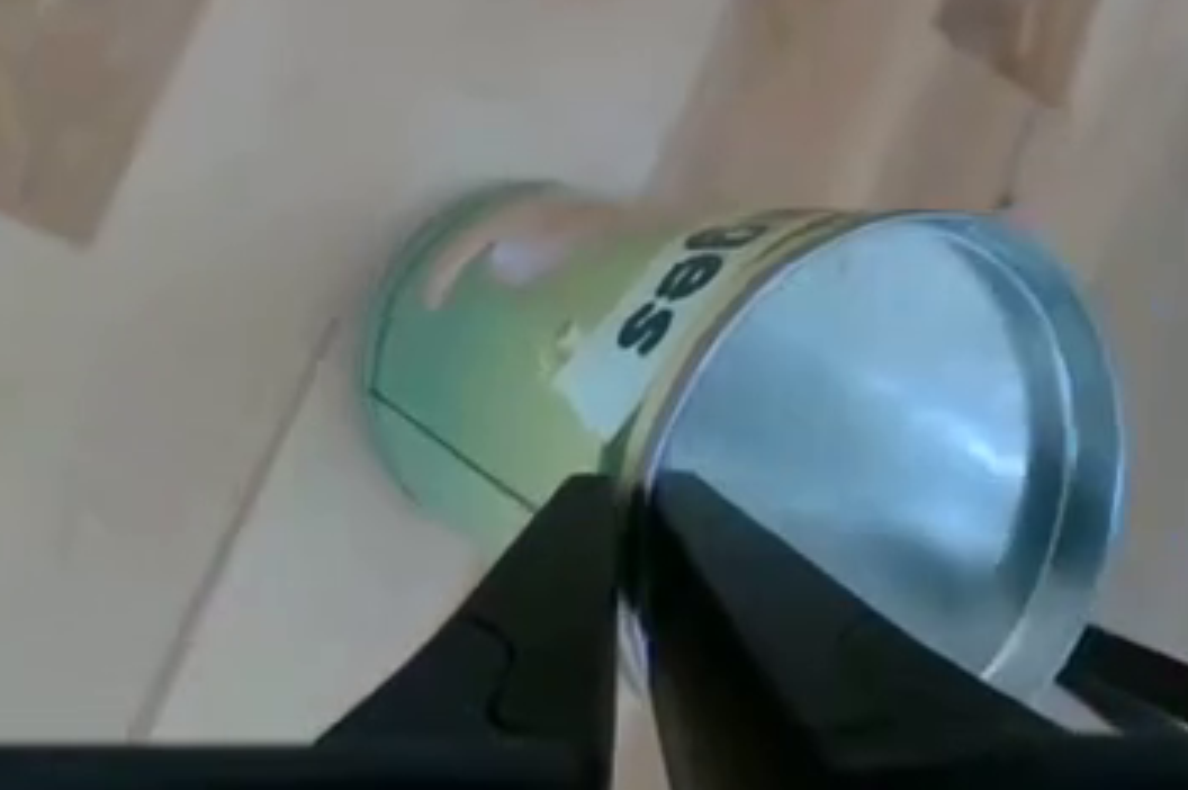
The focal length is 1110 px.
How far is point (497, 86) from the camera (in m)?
0.191
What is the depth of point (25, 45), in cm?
16.8
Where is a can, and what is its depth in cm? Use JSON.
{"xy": [835, 359], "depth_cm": 12.5}
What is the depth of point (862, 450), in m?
0.128
